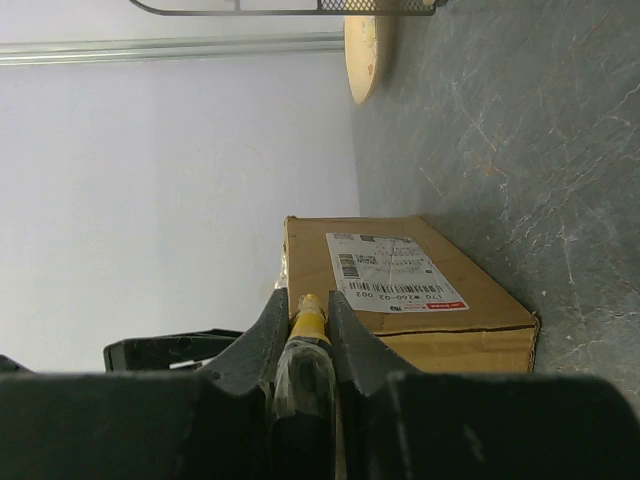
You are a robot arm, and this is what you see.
* **depth of the surface at (x=208, y=187) (centimetres):** 79
* **camera depth of the surface at (x=256, y=64) (centimetres):** 82
* **sensor-to-surface at (x=293, y=204) distance (centimetres):** 80
* **the surface at (x=449, y=24) range from camera (centimetres):** 29
